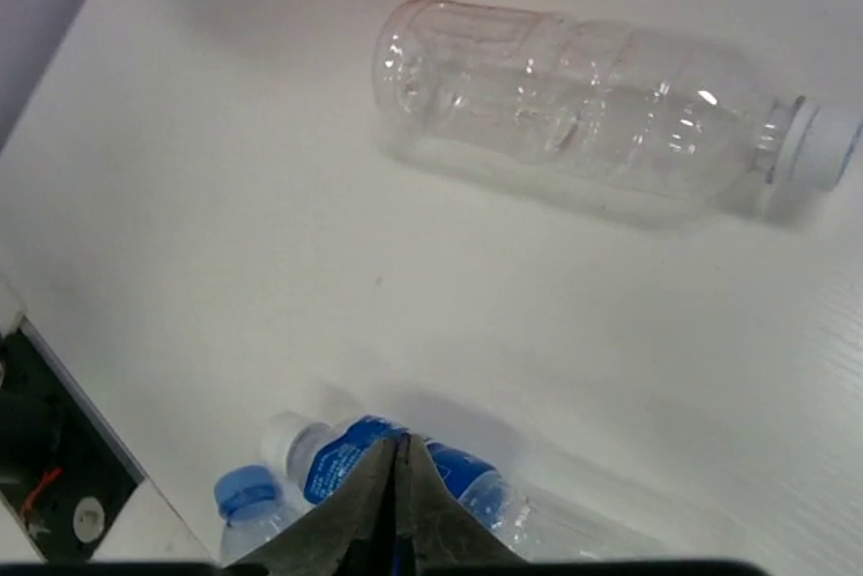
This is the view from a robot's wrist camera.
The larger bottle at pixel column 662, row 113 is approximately eight centimetres in width.
